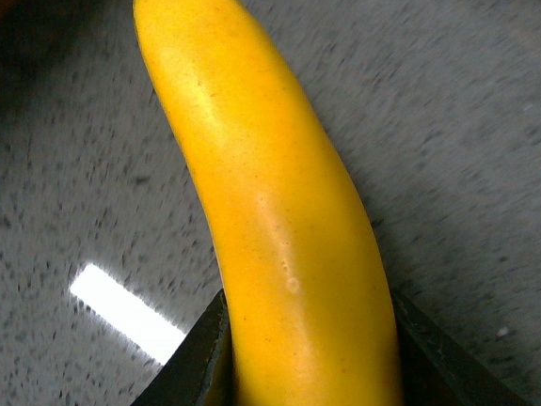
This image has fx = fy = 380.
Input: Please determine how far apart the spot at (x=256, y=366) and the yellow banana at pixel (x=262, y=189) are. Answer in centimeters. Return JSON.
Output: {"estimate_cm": 3.5}
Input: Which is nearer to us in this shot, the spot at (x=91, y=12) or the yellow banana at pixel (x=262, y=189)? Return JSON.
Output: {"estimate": "yellow banana at pixel (x=262, y=189)"}
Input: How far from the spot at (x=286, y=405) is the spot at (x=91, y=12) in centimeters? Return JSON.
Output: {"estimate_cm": 16.1}
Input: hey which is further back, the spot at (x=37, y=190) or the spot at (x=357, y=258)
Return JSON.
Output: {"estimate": "spot at (x=37, y=190)"}
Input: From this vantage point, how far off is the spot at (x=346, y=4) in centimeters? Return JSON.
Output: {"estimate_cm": 15.9}
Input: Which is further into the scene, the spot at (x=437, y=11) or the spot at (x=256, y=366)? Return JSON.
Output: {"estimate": "spot at (x=437, y=11)"}
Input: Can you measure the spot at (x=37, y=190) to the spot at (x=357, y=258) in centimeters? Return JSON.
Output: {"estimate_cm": 11.9}
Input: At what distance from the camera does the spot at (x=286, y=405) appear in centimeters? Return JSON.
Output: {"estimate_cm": 6.7}
